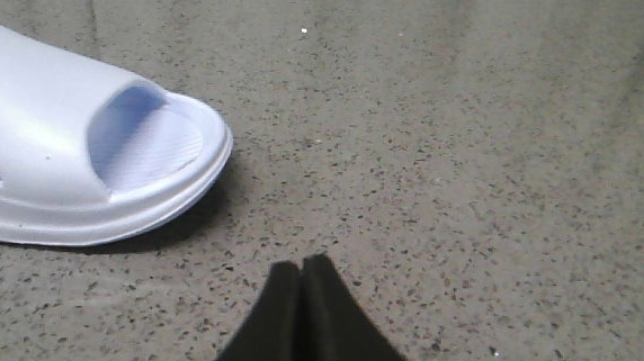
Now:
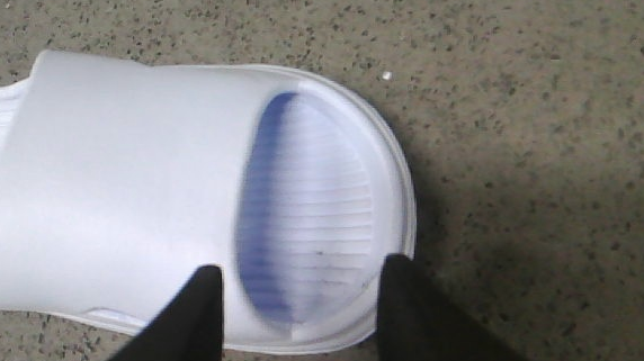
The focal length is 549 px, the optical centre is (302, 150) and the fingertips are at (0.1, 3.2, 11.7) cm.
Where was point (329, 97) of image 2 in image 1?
[190, 100]
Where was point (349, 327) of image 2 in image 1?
[159, 195]
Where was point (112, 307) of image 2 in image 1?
out of view
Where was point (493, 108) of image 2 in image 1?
[296, 151]
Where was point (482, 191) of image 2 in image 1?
[278, 185]
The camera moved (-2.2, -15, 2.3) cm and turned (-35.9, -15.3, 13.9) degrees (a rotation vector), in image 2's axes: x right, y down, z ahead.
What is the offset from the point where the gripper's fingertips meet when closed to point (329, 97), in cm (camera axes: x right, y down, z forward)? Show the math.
Same point in image 1: (190, 100)
Lens distortion: small
With the camera's turn undone = (190, 100) rotated by (35.9, 15.3, -13.9) degrees = (269, -298)
Shift in y = -298 - 97 = -395 px
Pixels from centre = -298 - 150 = -448 px
Depth = (focal length * move down - pixels from centre * move ahead) / shift = (549 * (-15) - (-448) * 2.3) / (-395) = (-8235 - (-1030.4)) / (-395) = -7204.6 / (-395) = 18.2 cm
Right of the camera = (x - centre x) * depth / focal length = (329 - 302) * 18.2 / 549 = 0.9 cm
Down from the camera = (y - centre y) * depth / focal length = (97 - 150) * 18.2 / 549 = -1.8 cm
Offset = (right, down, depth) - fingertips = (0.9, -1.8, 18.2) - (0.1, 3.2, 11.7) = (0.8, -5.0, 6.5) cm
If I closed now, would that point be between the fingertips? no
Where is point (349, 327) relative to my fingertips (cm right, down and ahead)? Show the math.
Same point in image 1: (159, 195)
Lens distortion: small
With the camera's turn undone = (159, 195) rotated by (35.9, 15.3, -13.9) degrees = (273, -155)
Shift in y = -155 - 327 = -482 px
Pixels from centre = -155 - 150 = -305 px
Depth = (focal length * move down - pixels from centre * move ahead) / shift = (549 * (-15) - (-305) * 2.3) / (-482) = (-8235 - (-701.5)) / (-482) = -7533.5 / (-482) = 15.6 cm
Right of the camera = (x - centre x) * depth / focal length = (349 - 302) * 15.6 / 549 = 1.3 cm
Down from the camera = (y - centre y) * depth / focal length = (327 - 150) * 15.6 / 549 = 5.0 cm
Offset = (right, down, depth) - fingertips = (1.3, 5.0, 15.6) - (0.1, 3.2, 11.7) = (1.2, 1.8, 3.9) cm
If I closed now, would that point be between the fingertips? no
